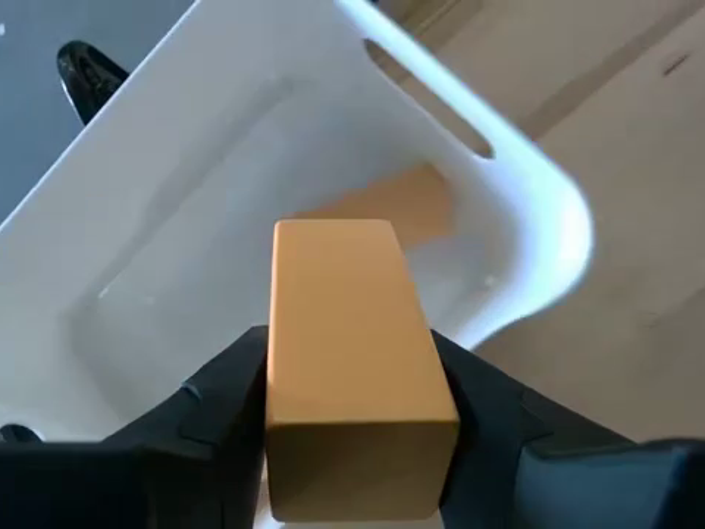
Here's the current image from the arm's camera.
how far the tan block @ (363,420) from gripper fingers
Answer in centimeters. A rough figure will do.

Approximately 4cm

